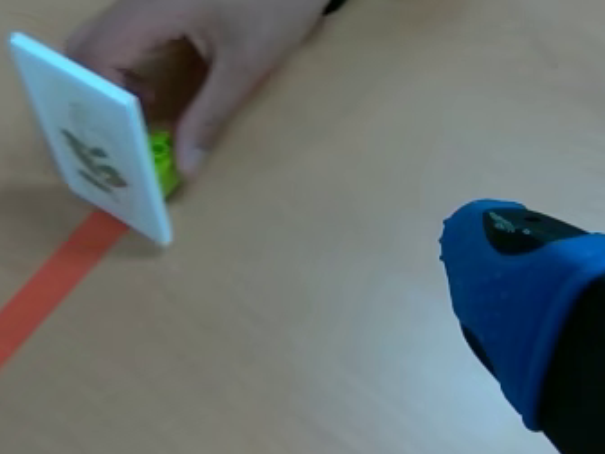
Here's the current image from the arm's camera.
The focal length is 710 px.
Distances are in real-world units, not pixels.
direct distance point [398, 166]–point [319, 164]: 40 millimetres
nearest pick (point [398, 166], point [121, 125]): point [121, 125]
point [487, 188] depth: 362 millimetres
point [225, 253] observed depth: 340 millimetres
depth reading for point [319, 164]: 362 millimetres
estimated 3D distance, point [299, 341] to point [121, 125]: 130 millimetres
